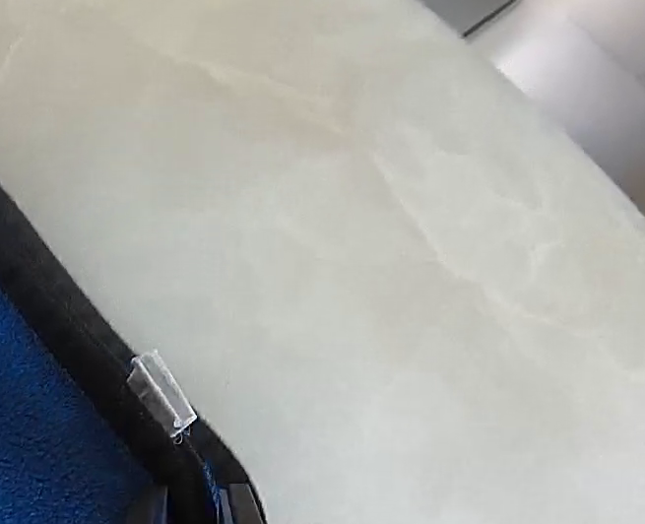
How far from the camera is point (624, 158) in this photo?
86.9cm

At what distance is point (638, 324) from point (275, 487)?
0.207 metres

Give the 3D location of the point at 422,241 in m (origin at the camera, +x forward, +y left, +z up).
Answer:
(0.282, -0.039, 0.008)

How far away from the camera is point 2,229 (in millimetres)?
167

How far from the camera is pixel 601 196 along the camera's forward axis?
373mm

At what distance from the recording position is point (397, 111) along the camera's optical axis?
1.085ft

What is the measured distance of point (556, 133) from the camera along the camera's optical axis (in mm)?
393

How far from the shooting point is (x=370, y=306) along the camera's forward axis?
0.249m

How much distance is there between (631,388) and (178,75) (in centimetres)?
22.6

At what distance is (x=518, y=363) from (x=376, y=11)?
214mm

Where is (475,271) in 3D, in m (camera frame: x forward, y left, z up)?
(0.286, -0.060, -0.003)

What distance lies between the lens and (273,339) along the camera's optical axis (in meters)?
0.224

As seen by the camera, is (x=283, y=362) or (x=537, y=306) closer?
(x=283, y=362)

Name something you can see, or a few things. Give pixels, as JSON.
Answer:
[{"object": "small clear tag", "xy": [161, 396]}]

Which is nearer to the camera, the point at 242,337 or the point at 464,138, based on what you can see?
the point at 242,337

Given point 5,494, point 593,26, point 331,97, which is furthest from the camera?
point 593,26

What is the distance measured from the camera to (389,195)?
0.951 feet

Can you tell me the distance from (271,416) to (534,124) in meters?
0.250
